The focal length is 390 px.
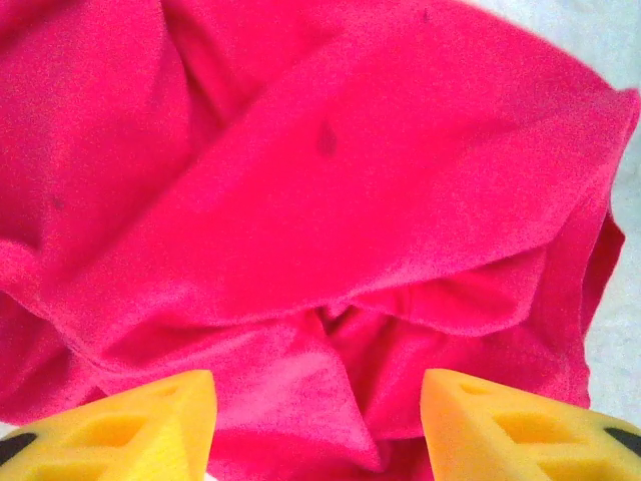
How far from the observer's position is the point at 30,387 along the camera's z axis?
7.27 inches

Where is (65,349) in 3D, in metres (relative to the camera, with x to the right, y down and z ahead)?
(-0.119, 0.051, 0.186)

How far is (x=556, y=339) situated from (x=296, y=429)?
0.178 metres

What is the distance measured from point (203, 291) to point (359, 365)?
0.126 meters

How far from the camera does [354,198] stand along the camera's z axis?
0.194 m

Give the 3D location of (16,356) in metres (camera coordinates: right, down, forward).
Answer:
(-0.140, 0.054, 0.183)

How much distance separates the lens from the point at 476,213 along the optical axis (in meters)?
0.209

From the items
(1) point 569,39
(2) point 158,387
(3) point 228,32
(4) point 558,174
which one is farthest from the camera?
(1) point 569,39

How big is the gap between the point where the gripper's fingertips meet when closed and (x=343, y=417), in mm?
125

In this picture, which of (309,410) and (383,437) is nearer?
(309,410)

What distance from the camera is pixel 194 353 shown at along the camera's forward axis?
0.157 m

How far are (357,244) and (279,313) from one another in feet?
0.163

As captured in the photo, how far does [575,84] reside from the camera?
0.911 feet

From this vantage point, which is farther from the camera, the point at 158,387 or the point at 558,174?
the point at 558,174

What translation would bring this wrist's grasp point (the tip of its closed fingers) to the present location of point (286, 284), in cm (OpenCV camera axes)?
(-1.3, -1.7, 7.8)

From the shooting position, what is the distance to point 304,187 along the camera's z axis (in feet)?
0.619

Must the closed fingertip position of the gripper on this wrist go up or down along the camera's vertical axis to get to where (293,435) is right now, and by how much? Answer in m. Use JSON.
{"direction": "down", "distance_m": 0.068}

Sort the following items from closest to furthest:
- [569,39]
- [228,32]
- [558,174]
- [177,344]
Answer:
[177,344]
[228,32]
[558,174]
[569,39]

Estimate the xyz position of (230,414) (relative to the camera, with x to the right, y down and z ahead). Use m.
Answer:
(-0.039, 0.081, 0.184)

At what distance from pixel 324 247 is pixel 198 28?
12.6cm

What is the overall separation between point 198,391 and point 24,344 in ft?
0.504

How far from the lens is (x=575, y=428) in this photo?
6.3 cm

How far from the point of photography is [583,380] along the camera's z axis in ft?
0.831

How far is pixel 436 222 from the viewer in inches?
7.80

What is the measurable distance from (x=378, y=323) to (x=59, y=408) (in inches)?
6.81

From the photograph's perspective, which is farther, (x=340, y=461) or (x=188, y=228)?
(x=340, y=461)

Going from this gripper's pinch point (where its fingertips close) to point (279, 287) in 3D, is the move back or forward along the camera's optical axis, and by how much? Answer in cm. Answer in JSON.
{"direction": "forward", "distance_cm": 7.7}
